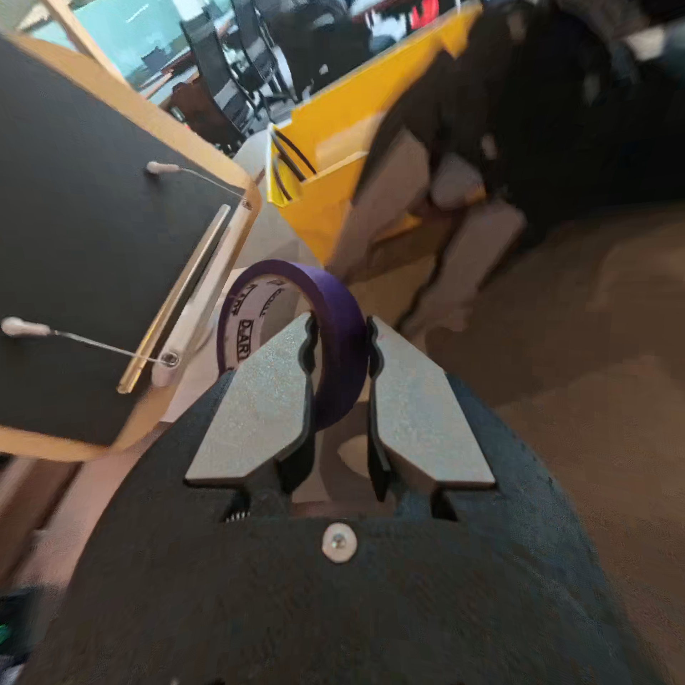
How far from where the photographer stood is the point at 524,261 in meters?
0.246

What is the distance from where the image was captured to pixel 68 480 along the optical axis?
1.125ft

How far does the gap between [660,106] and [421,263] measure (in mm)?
175

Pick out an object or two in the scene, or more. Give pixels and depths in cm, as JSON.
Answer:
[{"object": "purple tape roll", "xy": [333, 296], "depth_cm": 13.0}, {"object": "yellow bin", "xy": [333, 148], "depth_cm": 34.9}, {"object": "brown table", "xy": [574, 370], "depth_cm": 18.8}]

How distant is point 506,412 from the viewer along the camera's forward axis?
0.192m

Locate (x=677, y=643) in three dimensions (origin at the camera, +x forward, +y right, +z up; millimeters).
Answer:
(121, 141, -126)

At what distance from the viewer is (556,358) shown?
196mm

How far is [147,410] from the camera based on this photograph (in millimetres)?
213

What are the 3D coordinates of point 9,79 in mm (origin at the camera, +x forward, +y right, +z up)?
(234, -271, 214)

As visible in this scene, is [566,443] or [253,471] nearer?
[253,471]

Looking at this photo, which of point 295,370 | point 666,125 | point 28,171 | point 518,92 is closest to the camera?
point 295,370

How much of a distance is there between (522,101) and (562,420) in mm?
170

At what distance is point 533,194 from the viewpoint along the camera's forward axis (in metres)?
0.136

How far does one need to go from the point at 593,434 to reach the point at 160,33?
7245mm

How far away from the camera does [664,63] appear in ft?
0.518

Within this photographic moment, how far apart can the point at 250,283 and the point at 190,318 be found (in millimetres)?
108

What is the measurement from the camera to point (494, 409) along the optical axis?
19.6 cm

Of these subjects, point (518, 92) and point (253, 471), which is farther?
point (518, 92)
